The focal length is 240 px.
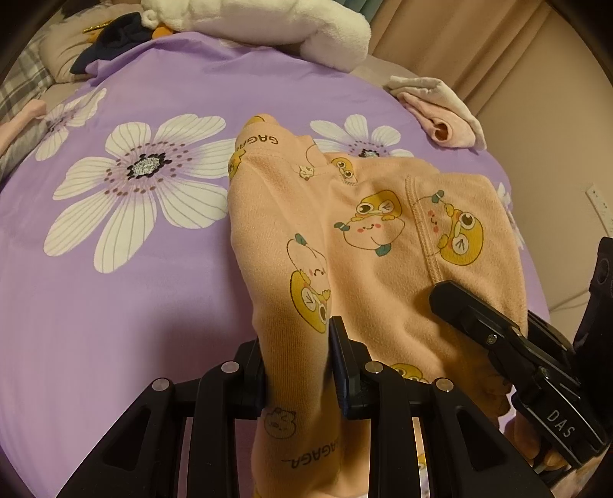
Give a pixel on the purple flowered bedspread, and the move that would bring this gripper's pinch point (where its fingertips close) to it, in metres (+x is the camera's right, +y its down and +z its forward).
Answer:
[114,287], offset (-0.149, -0.015, 0.009)

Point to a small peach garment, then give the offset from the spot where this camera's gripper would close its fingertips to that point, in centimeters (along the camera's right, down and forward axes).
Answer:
(367, 245), offset (3.7, -4.5, 0.8)

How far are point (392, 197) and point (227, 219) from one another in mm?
144

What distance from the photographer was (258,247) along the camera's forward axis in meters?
0.09

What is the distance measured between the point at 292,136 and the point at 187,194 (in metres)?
0.13

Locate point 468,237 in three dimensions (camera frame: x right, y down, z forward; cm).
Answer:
(9.0, -1.4, 10.8)

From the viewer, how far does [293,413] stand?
0.07 metres

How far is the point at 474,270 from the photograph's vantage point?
10.3 centimetres

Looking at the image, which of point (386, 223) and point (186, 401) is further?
point (386, 223)

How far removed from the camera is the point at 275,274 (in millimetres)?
89

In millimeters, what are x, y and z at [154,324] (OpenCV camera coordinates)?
(-110, 45, 141)

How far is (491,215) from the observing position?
0.10m

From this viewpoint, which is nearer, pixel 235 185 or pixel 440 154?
pixel 235 185

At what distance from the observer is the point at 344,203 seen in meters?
0.15

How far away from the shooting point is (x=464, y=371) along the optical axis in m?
0.10

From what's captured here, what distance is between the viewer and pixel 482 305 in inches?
3.42

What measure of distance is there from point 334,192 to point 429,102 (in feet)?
1.76

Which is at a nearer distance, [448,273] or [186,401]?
[186,401]

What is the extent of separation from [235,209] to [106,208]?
0.573 feet
